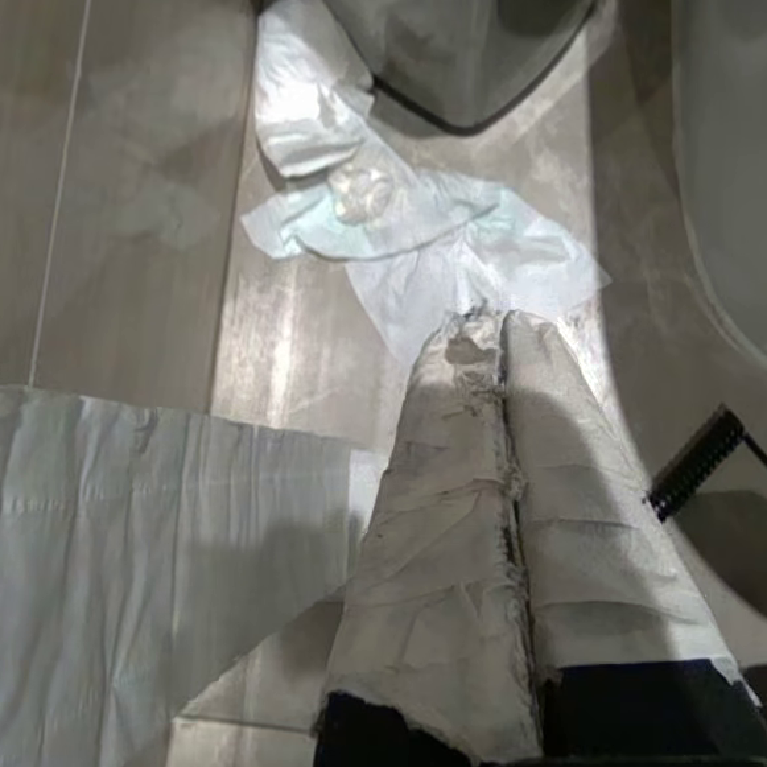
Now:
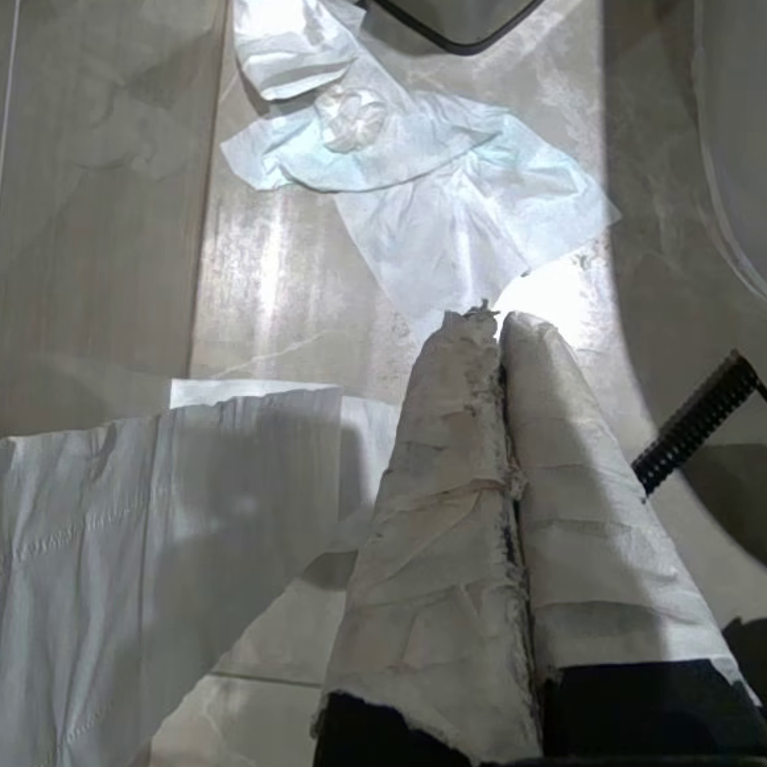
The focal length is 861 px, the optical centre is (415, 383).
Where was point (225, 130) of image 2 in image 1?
[245, 205]
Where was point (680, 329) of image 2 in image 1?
[669, 384]
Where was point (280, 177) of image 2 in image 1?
[295, 247]
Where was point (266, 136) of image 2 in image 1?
[282, 210]
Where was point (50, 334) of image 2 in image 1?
[87, 375]
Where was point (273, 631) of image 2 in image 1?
[284, 680]
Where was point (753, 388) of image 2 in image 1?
[740, 439]
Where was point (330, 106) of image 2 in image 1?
[342, 182]
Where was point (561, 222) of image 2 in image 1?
[556, 286]
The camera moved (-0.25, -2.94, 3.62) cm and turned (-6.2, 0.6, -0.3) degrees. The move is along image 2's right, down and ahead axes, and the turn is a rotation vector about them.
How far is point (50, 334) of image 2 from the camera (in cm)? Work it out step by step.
In image 1: (87, 375)
Lens distortion: small
Corrected for the turn = (87, 375) rotated by (6.2, -0.6, 0.3) degrees = (75, 279)
Parallax in y = 279 - 334 = -55 px
Pixels from centre = 279 - 383 = -104 px
Depth = (focal length × move down - pixels from centre × move ahead) / parallax = (861 × (-2.94) - (-104) × 3.62) / (-55) = (-2531.34 - (-376.48)) / (-55) = -2154.86 / (-55) = 39.2 cm
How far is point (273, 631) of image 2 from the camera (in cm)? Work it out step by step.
In image 1: (284, 680)
Lens distortion: small
Corrected for the turn = (284, 680) rotated by (6.2, -0.6, 0.3) degrees = (278, 579)
Parallax in y = 579 - 631 = -52 px
Pixels from centre = 579 - 383 = 196 px
Depth = (focal length × move down - pixels from centre × move ahead) / parallax = (861 × (-2.94) - 196 × 3.62) / (-52) = (-2531.34 - 709.52) / (-52) = -3240.86 / (-52) = 62.3 cm
